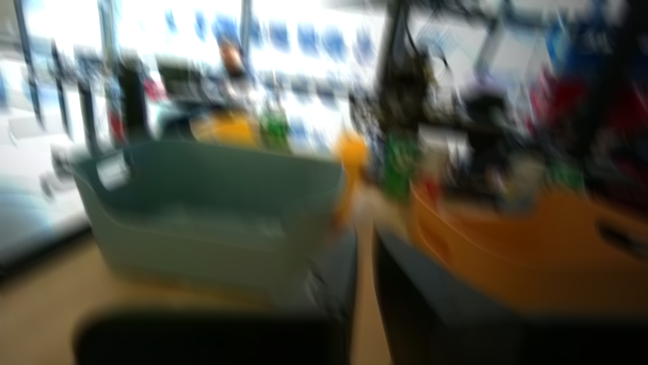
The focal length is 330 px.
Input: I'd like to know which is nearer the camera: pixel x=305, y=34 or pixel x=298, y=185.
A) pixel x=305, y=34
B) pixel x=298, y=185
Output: B)
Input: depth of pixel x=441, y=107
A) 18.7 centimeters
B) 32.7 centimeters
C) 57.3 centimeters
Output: C)
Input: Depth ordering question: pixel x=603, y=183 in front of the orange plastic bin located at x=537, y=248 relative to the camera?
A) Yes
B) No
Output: B)
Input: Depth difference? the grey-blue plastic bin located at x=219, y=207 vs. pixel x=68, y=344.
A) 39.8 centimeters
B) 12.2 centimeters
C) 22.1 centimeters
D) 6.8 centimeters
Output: C)
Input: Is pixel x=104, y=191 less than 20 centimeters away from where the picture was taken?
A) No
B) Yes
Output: A)
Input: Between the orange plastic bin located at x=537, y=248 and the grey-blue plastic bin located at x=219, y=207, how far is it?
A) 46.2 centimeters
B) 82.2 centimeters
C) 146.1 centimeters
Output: A)
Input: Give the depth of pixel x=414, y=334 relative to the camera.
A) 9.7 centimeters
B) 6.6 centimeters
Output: B)
